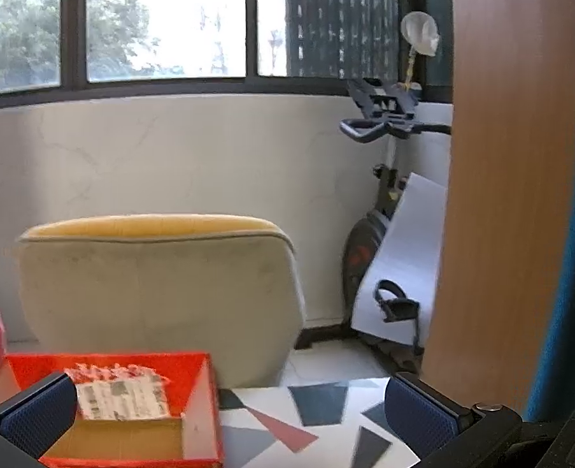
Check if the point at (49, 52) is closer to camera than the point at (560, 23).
No
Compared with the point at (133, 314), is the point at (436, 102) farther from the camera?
Yes
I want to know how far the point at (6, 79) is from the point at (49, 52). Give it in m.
0.22
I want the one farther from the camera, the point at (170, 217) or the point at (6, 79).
point at (6, 79)
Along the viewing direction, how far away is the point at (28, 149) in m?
1.65
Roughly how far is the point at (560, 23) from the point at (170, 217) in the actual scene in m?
0.57
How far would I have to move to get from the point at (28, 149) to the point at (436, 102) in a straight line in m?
1.68
